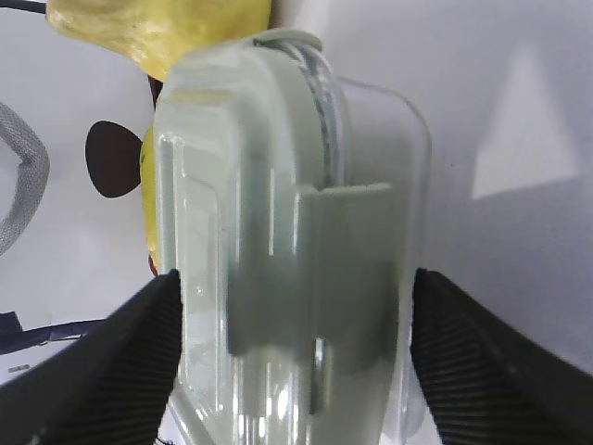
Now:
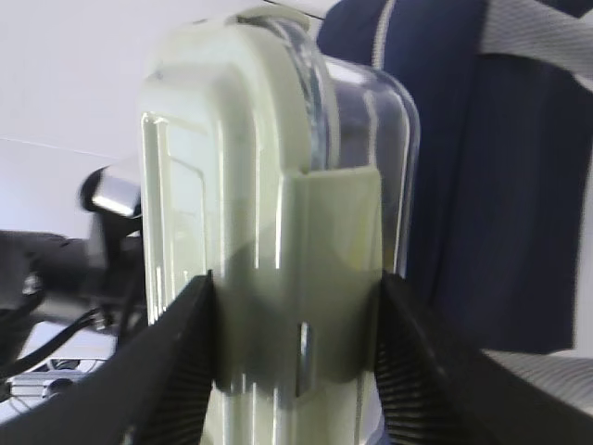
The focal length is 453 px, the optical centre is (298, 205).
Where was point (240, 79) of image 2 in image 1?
moved
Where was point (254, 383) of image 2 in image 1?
moved
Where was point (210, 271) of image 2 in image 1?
moved
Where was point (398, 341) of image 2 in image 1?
on the gripper
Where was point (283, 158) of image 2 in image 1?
moved
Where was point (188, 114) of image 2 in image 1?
moved
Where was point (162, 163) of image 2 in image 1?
moved
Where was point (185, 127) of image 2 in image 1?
moved
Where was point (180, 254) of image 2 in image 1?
moved
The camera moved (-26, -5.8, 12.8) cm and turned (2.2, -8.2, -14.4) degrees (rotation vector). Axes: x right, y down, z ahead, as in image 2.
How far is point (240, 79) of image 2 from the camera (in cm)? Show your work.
In image 1: it moved, so can't triangulate
Estimated depth ~ 9.5 cm
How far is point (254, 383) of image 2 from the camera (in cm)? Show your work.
In image 1: it moved, so can't triangulate
Estimated depth ~ 10.3 cm
